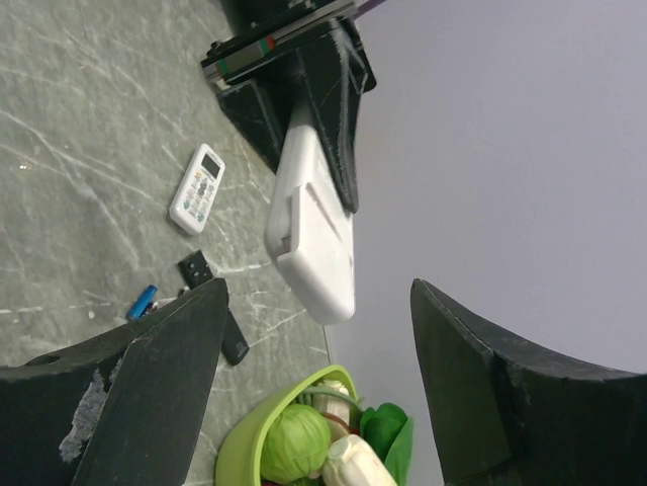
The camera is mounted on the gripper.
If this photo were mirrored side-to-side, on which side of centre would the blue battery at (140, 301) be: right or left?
right
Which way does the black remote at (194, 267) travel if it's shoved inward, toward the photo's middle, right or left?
right
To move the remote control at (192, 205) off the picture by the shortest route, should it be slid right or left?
left
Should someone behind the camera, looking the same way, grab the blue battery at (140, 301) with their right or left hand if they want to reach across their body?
right
